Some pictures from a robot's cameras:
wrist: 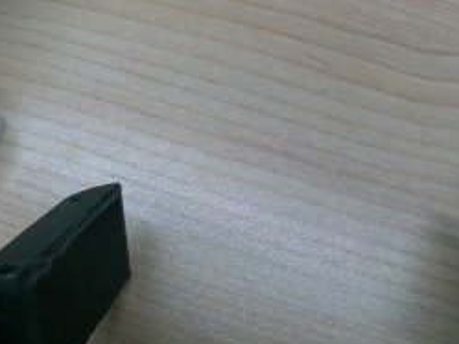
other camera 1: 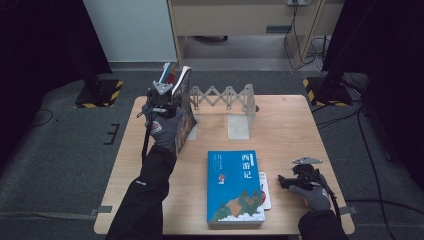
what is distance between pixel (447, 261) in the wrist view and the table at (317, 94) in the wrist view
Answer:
~0.058 metres
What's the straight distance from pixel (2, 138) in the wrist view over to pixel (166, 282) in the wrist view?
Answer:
~0.063 metres
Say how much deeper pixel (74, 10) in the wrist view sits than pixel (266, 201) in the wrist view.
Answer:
~0.029 metres
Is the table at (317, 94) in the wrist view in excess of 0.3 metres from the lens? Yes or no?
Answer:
No
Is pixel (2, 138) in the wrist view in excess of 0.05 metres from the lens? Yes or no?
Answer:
Yes
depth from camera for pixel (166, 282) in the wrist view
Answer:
~0.099 metres
